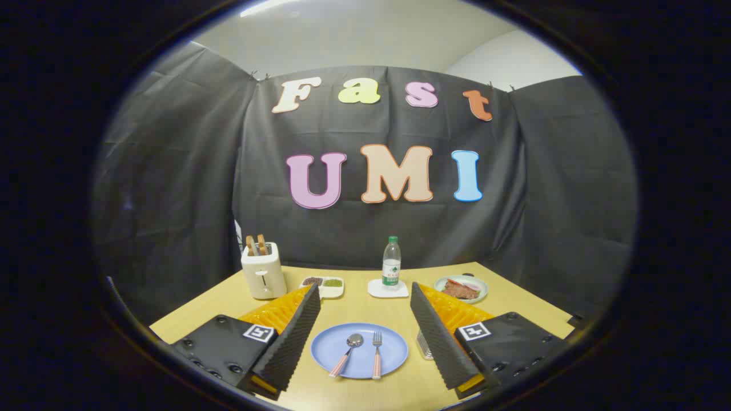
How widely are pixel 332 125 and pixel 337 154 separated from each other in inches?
6.98

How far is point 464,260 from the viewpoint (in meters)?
0.842

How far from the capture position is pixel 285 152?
795 mm

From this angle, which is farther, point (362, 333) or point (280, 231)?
point (280, 231)

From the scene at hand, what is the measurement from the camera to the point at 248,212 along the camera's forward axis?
80.2 centimetres

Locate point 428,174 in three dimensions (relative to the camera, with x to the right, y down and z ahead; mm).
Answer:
(272, -205, 831)

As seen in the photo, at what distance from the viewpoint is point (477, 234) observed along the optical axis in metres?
0.831

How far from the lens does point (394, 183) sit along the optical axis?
82.8 cm

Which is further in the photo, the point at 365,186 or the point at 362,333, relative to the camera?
the point at 365,186

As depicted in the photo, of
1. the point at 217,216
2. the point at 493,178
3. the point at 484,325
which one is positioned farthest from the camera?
the point at 493,178

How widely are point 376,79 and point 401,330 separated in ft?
4.159

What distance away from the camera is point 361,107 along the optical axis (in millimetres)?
798

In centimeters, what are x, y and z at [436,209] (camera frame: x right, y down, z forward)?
(31.4, -2.1, 84.3)

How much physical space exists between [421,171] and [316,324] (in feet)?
2.624

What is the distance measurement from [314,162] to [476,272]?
0.934 m

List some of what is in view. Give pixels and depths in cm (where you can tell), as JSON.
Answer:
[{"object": "small white dish", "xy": [323, 286], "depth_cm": 57.7}, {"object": "water bottle", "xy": [392, 262]}, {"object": "cream toaster", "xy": [263, 273], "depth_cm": 44.0}, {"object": "round blue plate", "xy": [392, 349], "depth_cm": 29.3}, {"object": "wire cutlery holder", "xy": [423, 346]}, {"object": "spoon", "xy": [348, 353]}]

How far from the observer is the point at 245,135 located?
30.17 inches

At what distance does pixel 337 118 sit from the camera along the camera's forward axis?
0.797 meters
